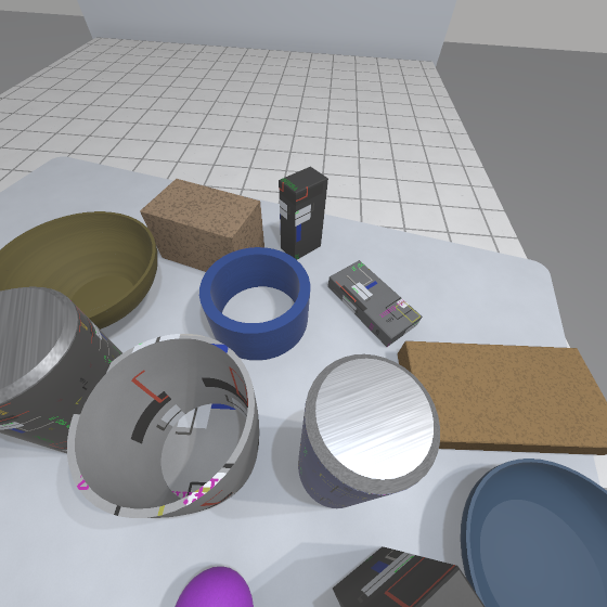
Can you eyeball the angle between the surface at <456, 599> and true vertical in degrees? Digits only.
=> 90
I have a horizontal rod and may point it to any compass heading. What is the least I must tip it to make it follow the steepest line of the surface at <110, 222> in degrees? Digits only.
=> 76
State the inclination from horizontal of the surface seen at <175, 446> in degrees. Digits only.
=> 0
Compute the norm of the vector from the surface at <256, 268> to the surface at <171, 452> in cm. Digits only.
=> 17.0
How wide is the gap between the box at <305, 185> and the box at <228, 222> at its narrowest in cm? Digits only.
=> 1.9
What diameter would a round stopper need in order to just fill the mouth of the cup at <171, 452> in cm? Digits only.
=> 7.9
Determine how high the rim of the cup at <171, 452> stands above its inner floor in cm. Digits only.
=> 9.4
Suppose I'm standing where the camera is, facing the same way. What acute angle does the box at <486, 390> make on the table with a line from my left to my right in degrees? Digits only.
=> 2
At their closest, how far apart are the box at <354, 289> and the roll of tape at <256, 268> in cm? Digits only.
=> 3.2
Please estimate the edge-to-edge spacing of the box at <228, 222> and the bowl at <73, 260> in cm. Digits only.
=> 0.5
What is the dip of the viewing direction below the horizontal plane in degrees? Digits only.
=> 54
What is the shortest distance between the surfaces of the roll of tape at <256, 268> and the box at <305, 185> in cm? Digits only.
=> 3.5
